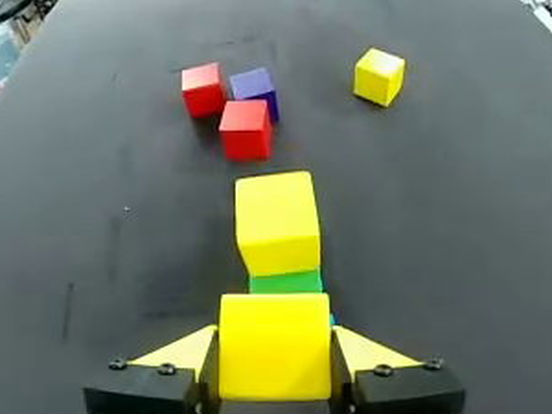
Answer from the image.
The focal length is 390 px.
How wide should I open the fingers to get around the red cube at (245, 129)?
=> approximately 3.5 cm
What's the distance to the red cube at (245, 129) from the camera position?
=> approximately 25.5 cm
How far off is the green cube at (302, 282) from whoever took this picture?
=> approximately 15.7 cm
At what distance from the camera does the purple cube at (249, 85) appear?
=> approximately 28.2 cm
